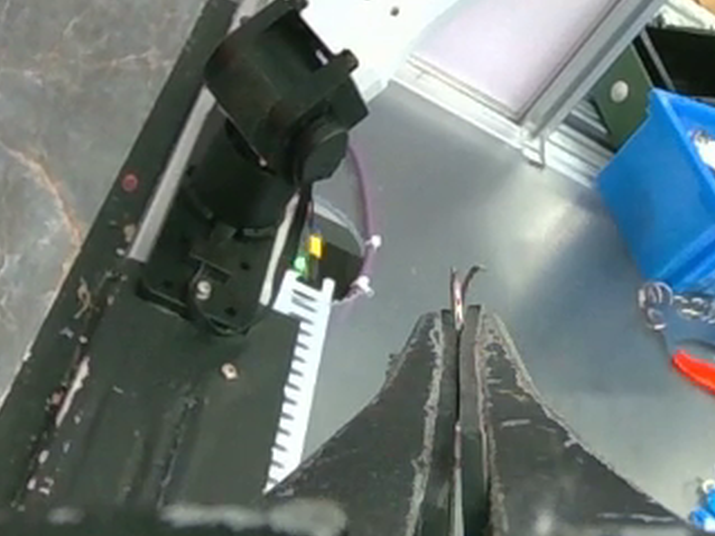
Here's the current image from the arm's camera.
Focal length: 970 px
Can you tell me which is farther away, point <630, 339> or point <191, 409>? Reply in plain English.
point <630, 339>
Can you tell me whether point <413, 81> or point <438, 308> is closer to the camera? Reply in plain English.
Point <438, 308>, it seems.
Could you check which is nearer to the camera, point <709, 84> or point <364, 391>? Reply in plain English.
Should be point <364, 391>.
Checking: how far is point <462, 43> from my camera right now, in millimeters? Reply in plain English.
The depth is 877 mm.
